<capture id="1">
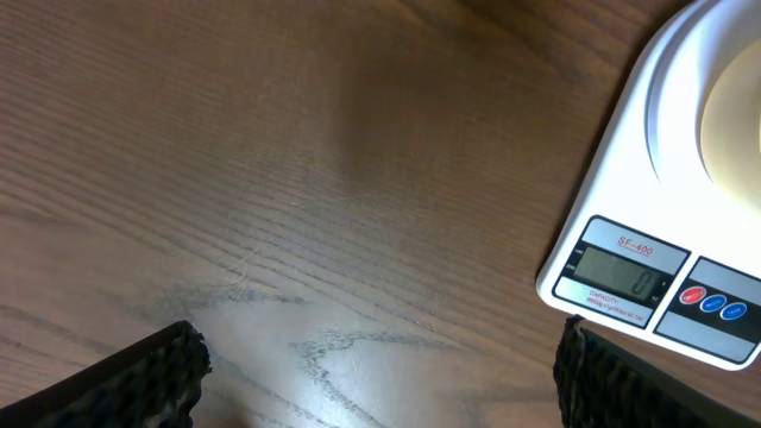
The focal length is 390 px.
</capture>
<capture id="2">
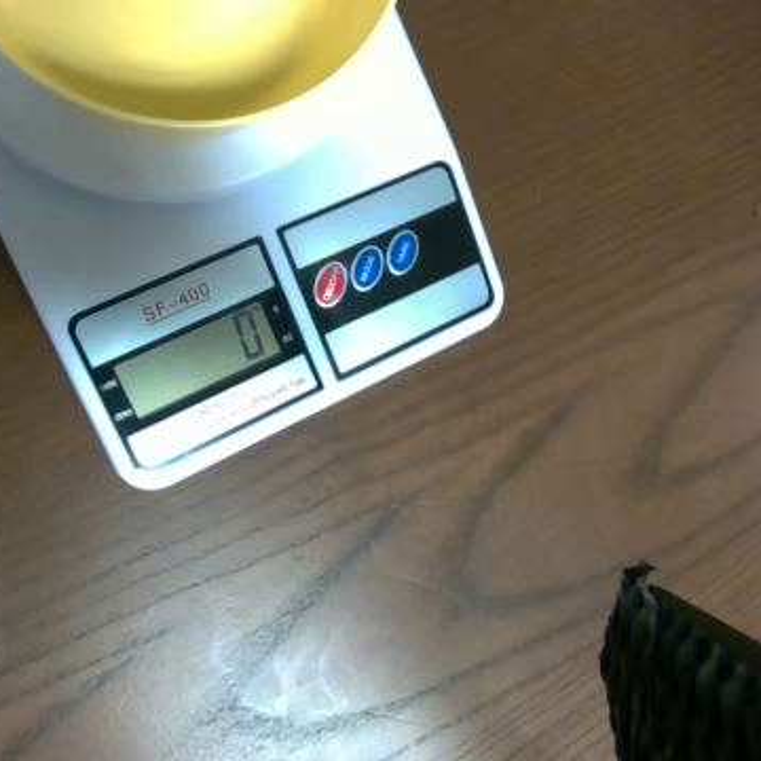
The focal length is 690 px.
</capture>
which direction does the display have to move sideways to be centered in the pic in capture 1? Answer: left
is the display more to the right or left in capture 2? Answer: left
